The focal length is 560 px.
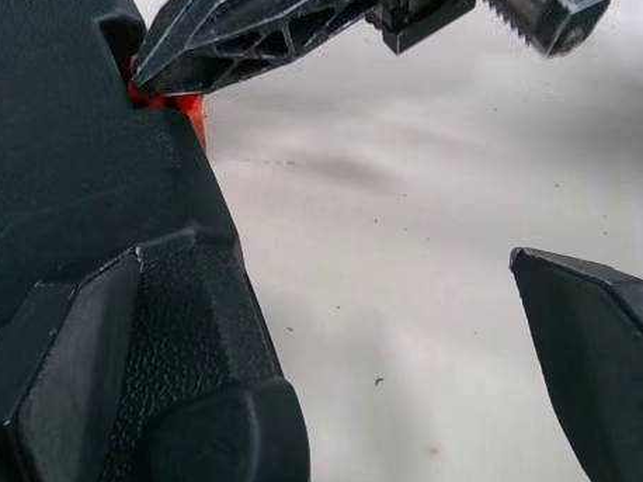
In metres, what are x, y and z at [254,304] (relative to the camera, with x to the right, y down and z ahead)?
(-0.015, 0.014, 0.124)

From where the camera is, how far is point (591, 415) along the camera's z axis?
0.273 feet

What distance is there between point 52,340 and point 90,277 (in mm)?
15

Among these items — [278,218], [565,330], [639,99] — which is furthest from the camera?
[639,99]

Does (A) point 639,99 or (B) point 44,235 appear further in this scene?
(A) point 639,99

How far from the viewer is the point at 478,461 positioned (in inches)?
5.81

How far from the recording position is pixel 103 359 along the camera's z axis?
81mm

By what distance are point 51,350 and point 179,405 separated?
0.030 metres

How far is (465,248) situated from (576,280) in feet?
0.317

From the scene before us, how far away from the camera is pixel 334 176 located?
191 millimetres

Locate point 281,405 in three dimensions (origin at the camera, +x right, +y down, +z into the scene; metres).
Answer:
(-0.007, 0.027, 0.090)

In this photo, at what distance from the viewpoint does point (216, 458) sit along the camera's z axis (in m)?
0.084

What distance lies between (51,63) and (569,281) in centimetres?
12.0

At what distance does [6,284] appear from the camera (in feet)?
0.322

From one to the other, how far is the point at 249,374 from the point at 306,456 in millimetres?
16

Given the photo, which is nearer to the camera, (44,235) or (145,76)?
(44,235)

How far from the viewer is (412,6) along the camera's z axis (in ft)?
0.464

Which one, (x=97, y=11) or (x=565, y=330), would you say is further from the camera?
(x=97, y=11)

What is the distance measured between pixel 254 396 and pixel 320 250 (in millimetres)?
89

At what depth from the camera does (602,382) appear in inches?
3.16

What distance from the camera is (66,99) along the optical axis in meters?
0.123

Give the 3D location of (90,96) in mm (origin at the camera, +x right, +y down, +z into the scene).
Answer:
(-53, -33, 124)

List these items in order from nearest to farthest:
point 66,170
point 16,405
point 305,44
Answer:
point 16,405, point 66,170, point 305,44
